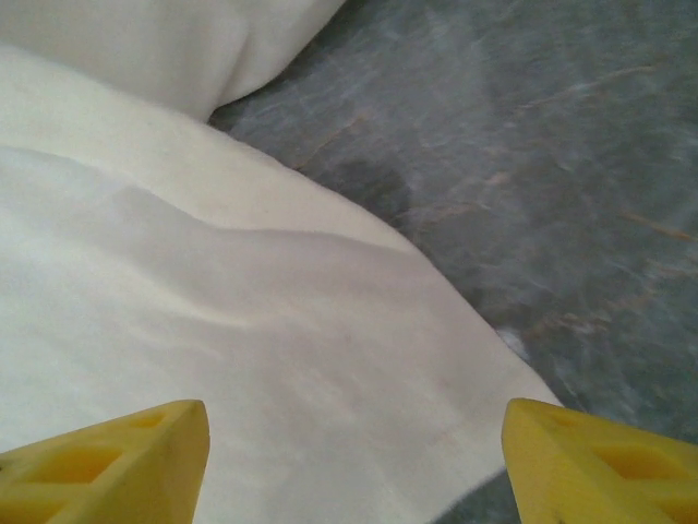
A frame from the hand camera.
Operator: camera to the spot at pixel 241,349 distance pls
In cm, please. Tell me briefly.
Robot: Somewhere near 13.4 centimeters.
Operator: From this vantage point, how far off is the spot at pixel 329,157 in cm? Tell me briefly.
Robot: 12.5 centimeters, roughly.
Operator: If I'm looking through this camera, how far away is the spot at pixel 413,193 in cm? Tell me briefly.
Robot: Around 12.6 centimeters.
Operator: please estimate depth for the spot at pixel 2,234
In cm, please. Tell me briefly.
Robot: Roughly 13.0 centimeters from the viewpoint.
